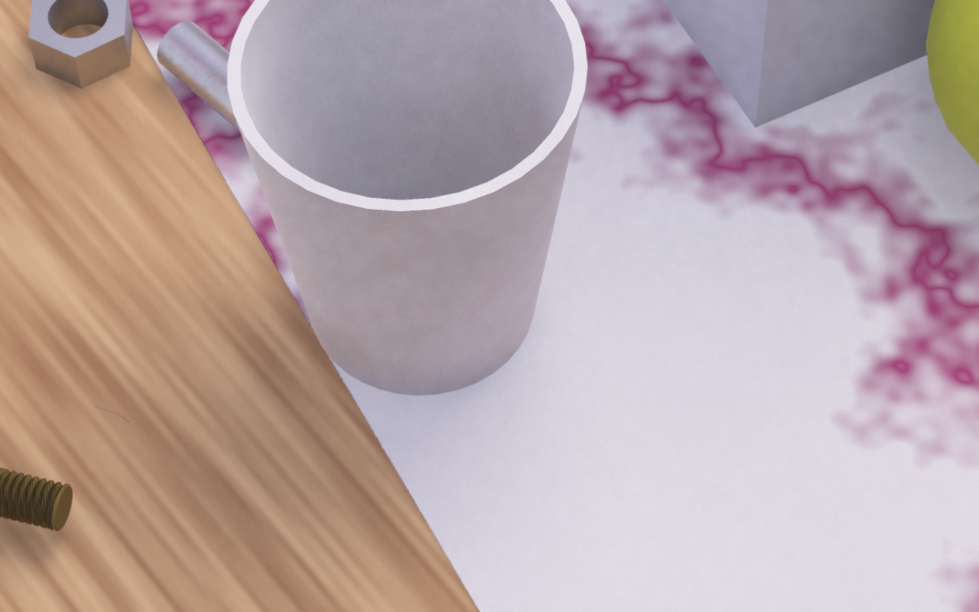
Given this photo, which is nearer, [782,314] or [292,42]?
[292,42]

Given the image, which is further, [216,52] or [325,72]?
[216,52]

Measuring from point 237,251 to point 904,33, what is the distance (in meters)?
0.186

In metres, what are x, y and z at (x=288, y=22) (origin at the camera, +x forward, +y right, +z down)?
(0.663, -0.047, -0.067)

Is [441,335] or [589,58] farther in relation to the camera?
[589,58]

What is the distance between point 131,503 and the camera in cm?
68.7

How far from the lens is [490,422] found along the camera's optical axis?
0.697 m

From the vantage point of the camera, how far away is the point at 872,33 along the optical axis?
29.15 inches

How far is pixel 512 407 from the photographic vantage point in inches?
27.55

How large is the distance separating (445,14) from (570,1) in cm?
10.2

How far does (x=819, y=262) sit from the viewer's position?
723 mm

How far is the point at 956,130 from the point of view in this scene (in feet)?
2.333

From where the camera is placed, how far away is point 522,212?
2.096 ft

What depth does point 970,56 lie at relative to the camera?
0.692m

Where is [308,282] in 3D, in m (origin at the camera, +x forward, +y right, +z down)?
(0.672, -0.043, -0.006)

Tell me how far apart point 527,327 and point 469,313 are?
0.042 meters

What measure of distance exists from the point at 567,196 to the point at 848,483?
11.1cm
